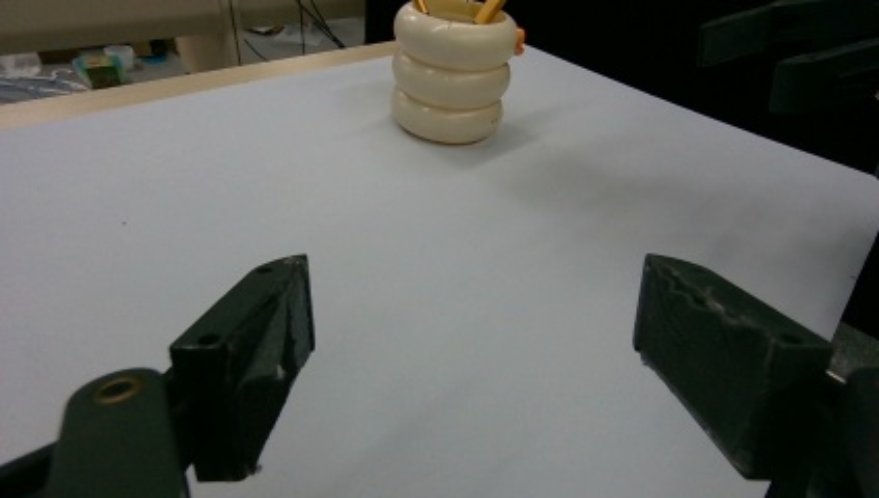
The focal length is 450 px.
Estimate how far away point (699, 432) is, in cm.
21.5
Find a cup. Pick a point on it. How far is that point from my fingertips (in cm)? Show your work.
Where the fingertips would meet: at (477, 279), depth ≈ 11.4 cm
Cup: at (452, 54), depth ≈ 34.0 cm
Forward = object depth - fingertip depth = 34.0 - 11.4 = 22.6 cm
Right of the fingertips ≈ 0.1 cm
Down from the fingertips ≈ -15.5 cm
Total distance = √(forward² + right² + down²) = √(22.6² + 0.1² + (-15.5)²) = 27.4 cm
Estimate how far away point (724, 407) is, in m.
0.072
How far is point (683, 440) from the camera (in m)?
0.210
